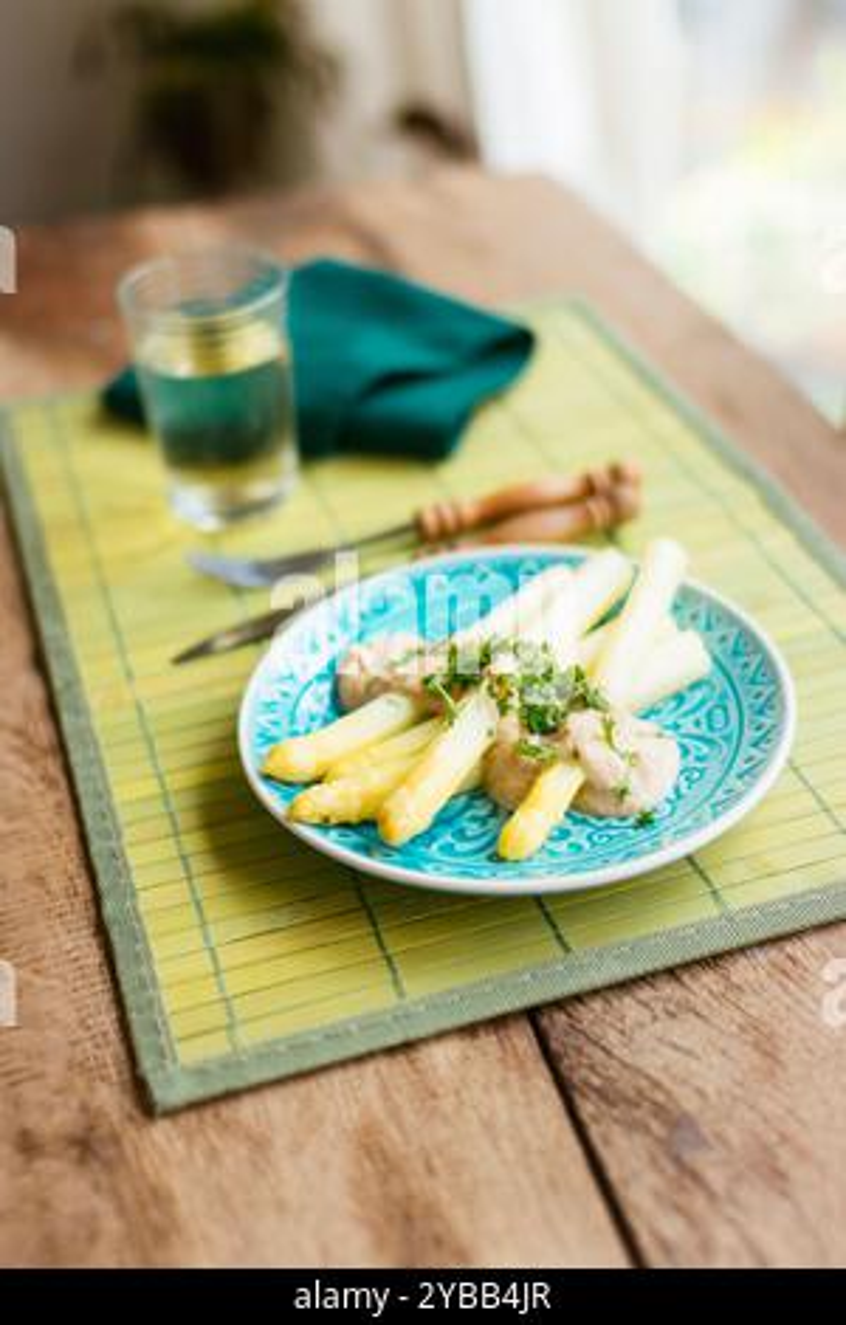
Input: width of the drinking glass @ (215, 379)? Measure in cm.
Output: 6.7 cm
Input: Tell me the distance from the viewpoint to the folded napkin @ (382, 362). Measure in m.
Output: 1.148 m
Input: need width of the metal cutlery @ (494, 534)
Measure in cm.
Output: 1.8 cm
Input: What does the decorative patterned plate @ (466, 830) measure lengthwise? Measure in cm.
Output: 20.1 cm
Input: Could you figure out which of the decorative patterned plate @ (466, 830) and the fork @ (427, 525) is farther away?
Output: The fork
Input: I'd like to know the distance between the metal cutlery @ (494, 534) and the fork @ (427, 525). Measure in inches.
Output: 1.2 in
